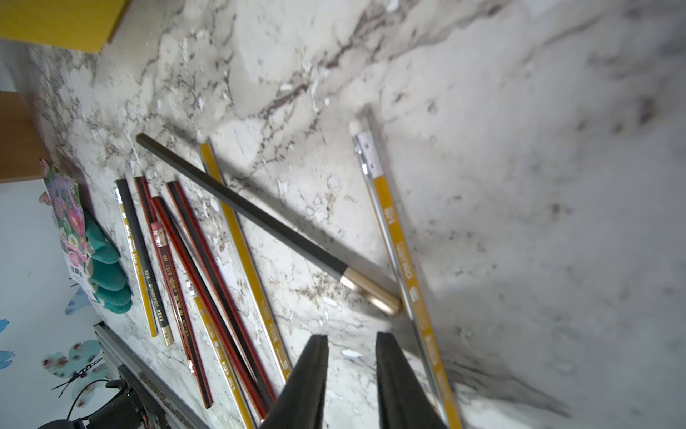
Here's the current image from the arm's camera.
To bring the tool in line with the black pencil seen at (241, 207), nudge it left.
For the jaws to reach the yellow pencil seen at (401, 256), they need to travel 19 millimetres to the right, 37 millimetres up and 8 millimetres forward.
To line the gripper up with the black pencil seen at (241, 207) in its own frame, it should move 53 millimetres to the left and 37 millimetres up.
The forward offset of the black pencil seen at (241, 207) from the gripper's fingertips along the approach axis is 45 millimetres.
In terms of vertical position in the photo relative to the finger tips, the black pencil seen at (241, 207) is further up.
